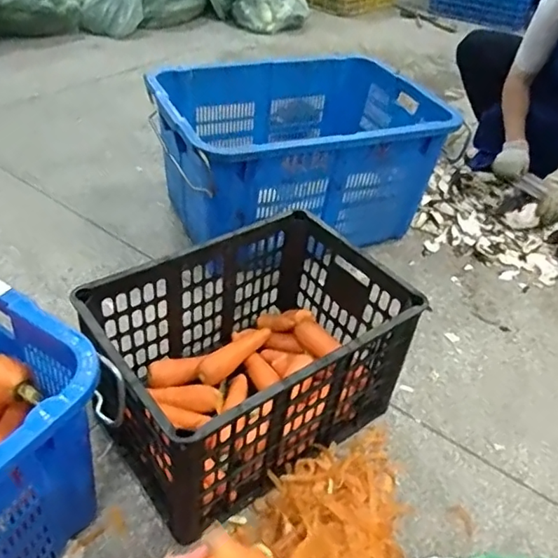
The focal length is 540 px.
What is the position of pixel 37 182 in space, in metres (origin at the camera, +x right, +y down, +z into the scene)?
(-0.691, -0.276, 1.530)

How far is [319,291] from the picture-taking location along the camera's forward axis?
1.146 metres

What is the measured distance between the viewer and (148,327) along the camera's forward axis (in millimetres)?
985

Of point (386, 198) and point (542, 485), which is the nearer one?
point (542, 485)

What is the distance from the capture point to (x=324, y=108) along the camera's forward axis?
1662 millimetres

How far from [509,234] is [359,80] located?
0.628 m

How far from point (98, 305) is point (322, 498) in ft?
1.608

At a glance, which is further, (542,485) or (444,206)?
(444,206)

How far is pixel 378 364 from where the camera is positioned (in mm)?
946

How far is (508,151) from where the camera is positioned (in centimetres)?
164.6

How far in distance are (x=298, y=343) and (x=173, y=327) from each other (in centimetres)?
25.8

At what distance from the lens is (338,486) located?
0.911 metres

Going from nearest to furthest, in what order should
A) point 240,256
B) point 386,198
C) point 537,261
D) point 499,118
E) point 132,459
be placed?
point 132,459, point 240,256, point 386,198, point 537,261, point 499,118

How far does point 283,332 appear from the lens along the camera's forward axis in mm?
1125

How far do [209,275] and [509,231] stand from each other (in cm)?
99.8

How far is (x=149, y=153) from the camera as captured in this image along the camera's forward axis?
195.0cm

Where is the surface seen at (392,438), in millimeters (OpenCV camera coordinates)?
(218, 305, 1036)

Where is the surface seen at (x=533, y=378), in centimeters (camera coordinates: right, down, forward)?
(55.0, 21.7, 118.8)

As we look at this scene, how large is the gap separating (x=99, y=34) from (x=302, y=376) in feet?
7.882

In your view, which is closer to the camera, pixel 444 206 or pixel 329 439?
pixel 329 439

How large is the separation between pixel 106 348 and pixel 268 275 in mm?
418

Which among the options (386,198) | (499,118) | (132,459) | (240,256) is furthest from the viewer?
(499,118)

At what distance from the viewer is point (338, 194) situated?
4.303 feet
